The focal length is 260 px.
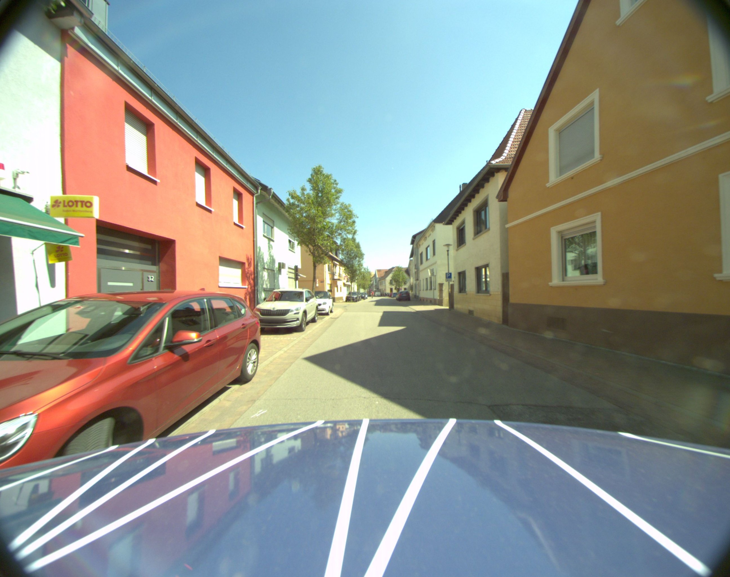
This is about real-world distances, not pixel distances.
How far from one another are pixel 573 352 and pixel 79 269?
11910 mm

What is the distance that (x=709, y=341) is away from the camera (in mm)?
4419

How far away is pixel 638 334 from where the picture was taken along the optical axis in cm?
550

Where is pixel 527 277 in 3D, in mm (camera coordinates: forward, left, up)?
(8928, -5592, 483)

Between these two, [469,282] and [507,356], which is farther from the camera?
[469,282]

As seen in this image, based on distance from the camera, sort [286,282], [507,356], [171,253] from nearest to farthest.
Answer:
[171,253], [507,356], [286,282]

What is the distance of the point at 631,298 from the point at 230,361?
26.9ft

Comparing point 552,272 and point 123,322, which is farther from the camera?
point 552,272

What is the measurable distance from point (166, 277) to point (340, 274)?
30.8 m

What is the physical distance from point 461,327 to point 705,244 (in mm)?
12660

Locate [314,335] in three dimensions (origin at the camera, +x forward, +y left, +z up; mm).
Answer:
(10095, 2054, -1732)

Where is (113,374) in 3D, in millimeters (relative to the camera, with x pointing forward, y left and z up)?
(2102, 2073, -684)

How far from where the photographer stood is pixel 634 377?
552 cm

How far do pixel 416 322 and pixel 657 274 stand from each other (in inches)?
624

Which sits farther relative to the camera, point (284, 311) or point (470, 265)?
point (470, 265)

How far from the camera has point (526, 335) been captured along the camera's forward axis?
8.79 meters

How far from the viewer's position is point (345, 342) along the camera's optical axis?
27.5 ft

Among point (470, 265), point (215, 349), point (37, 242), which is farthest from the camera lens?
point (470, 265)

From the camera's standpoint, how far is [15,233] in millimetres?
3590

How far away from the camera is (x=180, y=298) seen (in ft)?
26.5

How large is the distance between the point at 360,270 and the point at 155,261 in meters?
29.1

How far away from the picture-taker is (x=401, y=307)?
38.7 metres

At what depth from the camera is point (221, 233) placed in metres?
10.4
